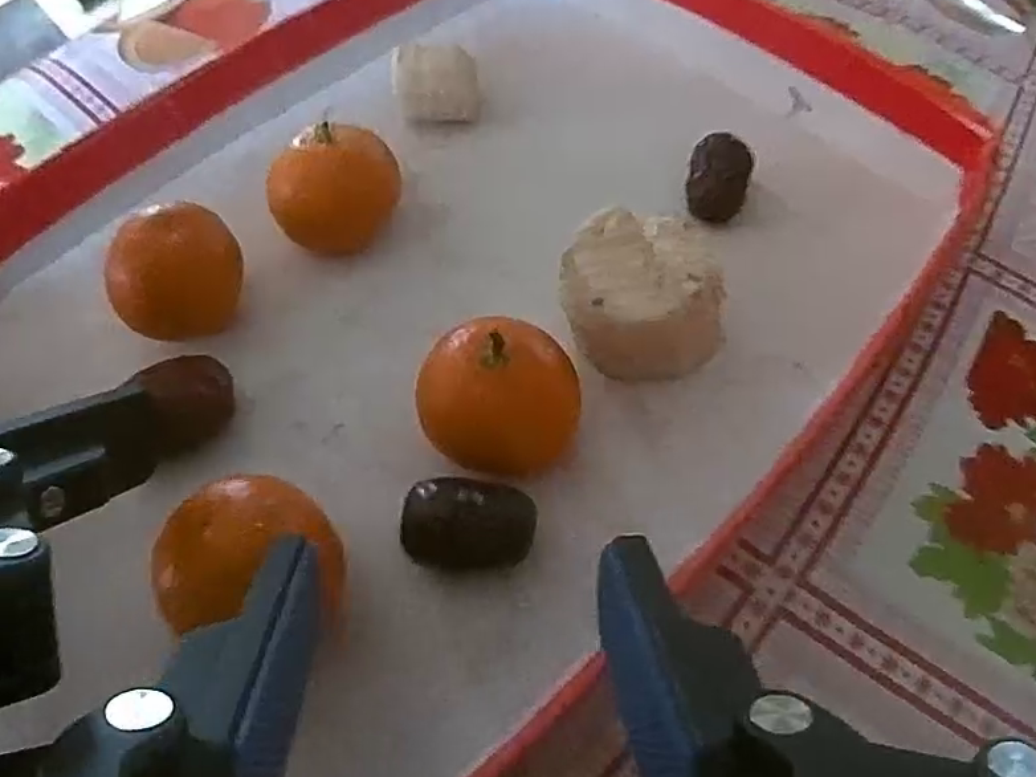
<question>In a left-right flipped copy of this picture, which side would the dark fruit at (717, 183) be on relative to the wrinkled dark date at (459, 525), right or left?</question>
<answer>left</answer>
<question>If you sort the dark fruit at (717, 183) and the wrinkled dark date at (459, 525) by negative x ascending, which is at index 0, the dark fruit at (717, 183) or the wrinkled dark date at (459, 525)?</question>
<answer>the dark fruit</answer>
